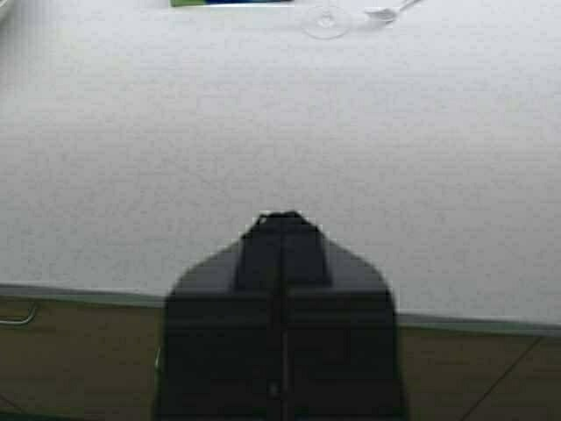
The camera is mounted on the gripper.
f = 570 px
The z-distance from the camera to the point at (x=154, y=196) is 59.2 cm.
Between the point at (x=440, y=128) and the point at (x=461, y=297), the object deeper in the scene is the point at (x=440, y=128).
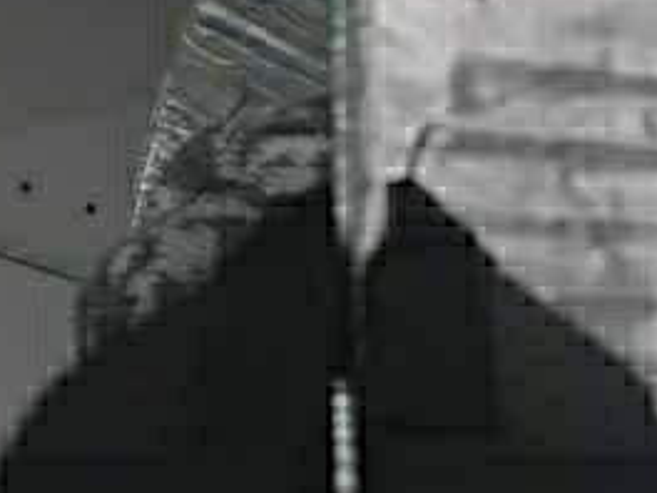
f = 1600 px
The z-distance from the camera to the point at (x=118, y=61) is 77.5 cm.
